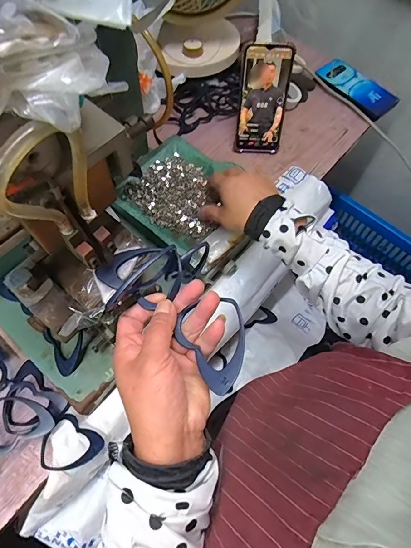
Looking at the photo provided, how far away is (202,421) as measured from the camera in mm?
259

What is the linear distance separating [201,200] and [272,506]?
14.10 inches

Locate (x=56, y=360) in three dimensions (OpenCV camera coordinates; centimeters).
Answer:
(-17.6, 10.1, 41.5)

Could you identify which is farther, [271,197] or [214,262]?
[214,262]

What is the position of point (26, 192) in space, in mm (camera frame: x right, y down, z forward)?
(-108, -50, 204)

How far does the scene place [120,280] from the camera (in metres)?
0.304

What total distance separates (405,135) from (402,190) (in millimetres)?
199

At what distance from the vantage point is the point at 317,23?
0.904 metres

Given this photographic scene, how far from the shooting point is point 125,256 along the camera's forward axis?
311 mm

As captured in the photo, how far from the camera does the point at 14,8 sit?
0.114 meters

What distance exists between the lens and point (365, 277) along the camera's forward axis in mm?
386

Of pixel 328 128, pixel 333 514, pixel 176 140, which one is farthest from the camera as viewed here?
pixel 328 128

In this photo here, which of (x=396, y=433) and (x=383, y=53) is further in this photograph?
(x=383, y=53)

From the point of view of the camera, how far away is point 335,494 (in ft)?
0.746

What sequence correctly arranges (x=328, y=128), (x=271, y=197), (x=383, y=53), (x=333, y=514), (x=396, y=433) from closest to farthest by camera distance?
(x=333, y=514) < (x=396, y=433) < (x=271, y=197) < (x=328, y=128) < (x=383, y=53)

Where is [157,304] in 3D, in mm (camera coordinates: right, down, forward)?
(-40, 25, 292)

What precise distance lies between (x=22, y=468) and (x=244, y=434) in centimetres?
28.2

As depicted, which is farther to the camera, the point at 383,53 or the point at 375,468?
the point at 383,53

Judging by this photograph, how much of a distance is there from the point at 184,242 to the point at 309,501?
30.7cm

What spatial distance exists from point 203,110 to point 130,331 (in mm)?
507

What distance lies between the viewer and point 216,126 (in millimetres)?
625

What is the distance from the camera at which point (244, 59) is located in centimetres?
51.0

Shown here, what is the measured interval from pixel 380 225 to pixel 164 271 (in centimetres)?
84.3
